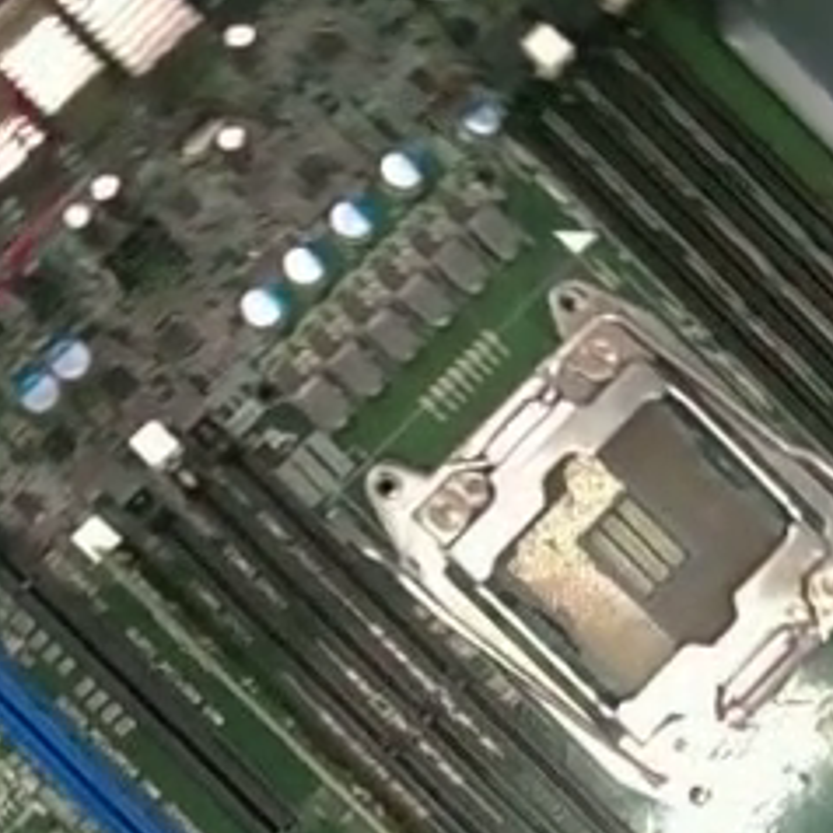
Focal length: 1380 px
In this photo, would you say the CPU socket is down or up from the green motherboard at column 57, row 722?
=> Up
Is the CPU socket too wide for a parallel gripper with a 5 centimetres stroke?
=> Yep
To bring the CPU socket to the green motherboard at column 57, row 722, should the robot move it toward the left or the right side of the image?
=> Left
